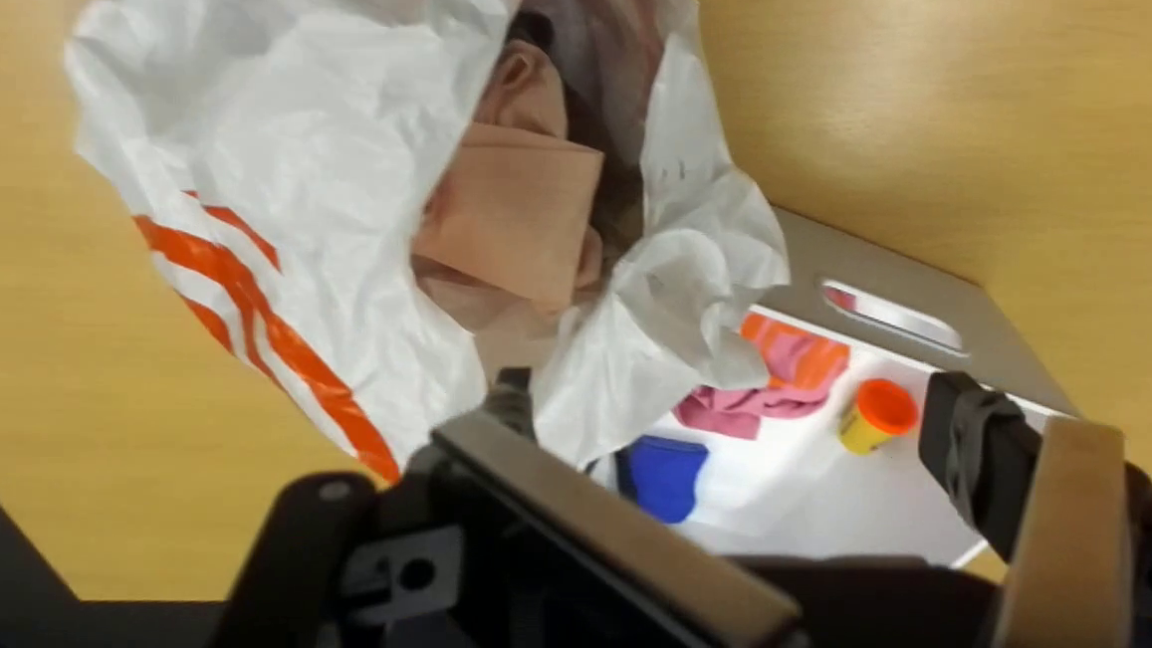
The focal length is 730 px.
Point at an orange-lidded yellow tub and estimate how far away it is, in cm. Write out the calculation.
Location: (878, 413)
Endpoints: (837, 432), (910, 394)
Size in the image = sqrt((910 - 837)**2 + (432 - 394)**2) = 82 px
Physical size ~ 6.8 cm
Distance from the camera = focal length * physical size / size in the image = 730 * 6.8 / 82 = 60.5 cm
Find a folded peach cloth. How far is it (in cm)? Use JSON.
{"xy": [515, 210], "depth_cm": 41.2}
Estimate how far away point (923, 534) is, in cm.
57.9
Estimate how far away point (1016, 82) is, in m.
0.477
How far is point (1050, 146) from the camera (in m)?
0.503
